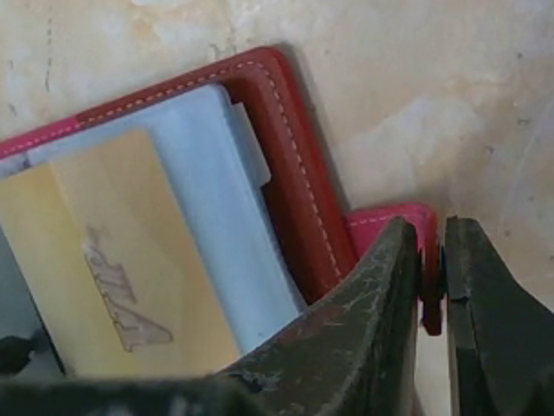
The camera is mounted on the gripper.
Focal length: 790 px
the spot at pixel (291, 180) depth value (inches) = 7
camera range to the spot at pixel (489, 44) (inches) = 6
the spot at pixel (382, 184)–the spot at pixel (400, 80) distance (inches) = 1
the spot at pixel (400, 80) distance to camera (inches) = 6
